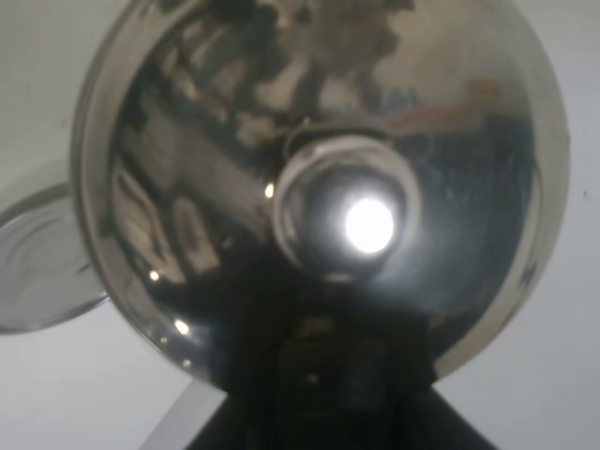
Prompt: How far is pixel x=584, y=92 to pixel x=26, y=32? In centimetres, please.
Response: 29.6

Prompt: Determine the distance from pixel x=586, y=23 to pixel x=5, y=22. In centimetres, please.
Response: 29.6

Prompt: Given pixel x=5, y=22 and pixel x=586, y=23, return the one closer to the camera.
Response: pixel x=5, y=22

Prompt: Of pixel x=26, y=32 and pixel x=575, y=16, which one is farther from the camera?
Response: pixel x=575, y=16

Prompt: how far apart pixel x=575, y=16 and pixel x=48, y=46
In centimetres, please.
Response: 27.9

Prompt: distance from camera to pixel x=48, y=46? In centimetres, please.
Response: 20.8

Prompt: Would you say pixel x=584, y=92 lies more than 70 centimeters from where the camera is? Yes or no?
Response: no

